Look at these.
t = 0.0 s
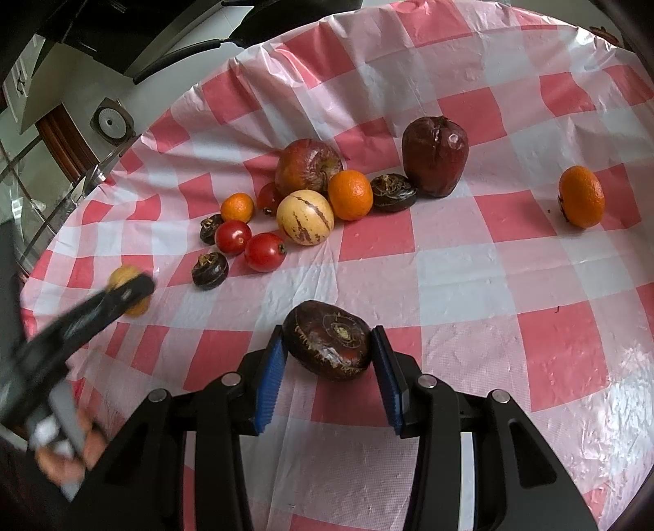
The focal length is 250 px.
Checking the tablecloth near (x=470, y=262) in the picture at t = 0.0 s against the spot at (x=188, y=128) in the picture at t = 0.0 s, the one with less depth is the tablecloth near (x=470, y=262) in the picture at t = 0.0 s.
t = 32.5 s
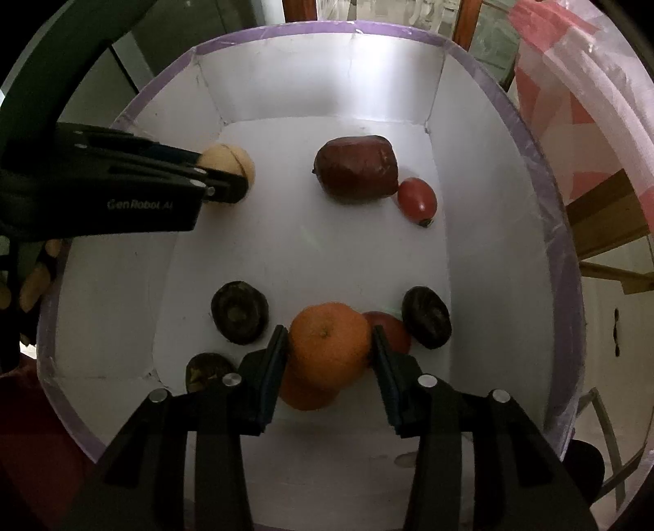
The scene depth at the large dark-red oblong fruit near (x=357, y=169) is 16.1 cm.
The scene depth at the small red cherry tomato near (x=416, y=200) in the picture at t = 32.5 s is 17.2 cm.
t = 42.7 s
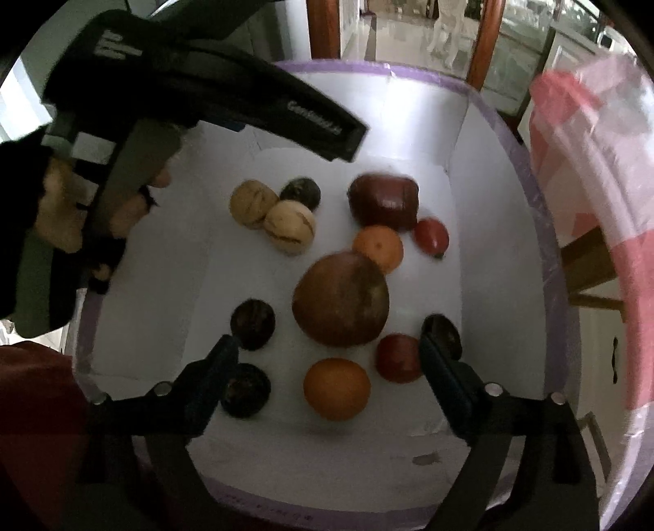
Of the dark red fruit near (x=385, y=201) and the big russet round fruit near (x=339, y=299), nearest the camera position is the big russet round fruit.
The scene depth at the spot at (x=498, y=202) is 15.2 cm.
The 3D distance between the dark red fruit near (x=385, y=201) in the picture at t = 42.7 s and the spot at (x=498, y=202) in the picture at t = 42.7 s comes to 9.0 cm.
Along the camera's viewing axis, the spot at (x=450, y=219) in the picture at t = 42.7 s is 23.0 cm out.
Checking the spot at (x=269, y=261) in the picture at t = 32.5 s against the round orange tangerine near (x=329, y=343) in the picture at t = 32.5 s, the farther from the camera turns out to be the spot at (x=269, y=261) in the picture at t = 32.5 s.
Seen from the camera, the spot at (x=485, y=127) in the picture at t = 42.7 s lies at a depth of 15.9 cm.
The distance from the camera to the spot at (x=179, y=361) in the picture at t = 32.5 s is 16.5 cm.
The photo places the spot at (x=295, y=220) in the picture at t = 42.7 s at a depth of 19.0 cm.
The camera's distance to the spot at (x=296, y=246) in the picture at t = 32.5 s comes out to 18.9 cm.
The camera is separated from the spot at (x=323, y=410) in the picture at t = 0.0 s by 11.9 cm.
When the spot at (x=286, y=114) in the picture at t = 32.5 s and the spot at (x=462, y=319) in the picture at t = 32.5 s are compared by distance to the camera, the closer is the spot at (x=462, y=319) in the picture at t = 32.5 s.
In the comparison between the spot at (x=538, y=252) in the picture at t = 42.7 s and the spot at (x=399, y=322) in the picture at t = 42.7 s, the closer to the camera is the spot at (x=538, y=252) in the picture at t = 42.7 s.
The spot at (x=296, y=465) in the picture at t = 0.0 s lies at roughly 10.1 cm from the camera.
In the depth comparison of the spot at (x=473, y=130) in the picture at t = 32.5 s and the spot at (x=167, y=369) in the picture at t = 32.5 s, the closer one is the spot at (x=473, y=130) in the picture at t = 32.5 s.
